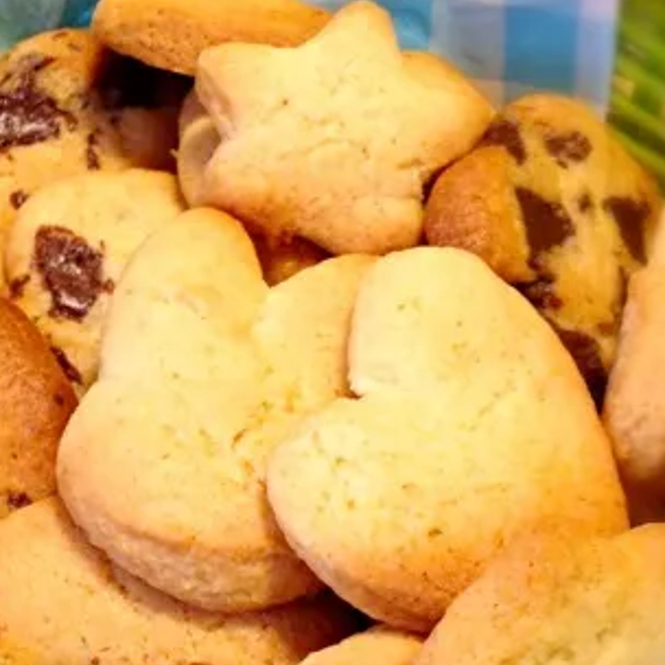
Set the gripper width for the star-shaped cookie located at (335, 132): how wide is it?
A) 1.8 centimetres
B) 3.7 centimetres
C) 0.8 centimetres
B
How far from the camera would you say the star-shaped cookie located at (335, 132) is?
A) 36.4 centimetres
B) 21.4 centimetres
A
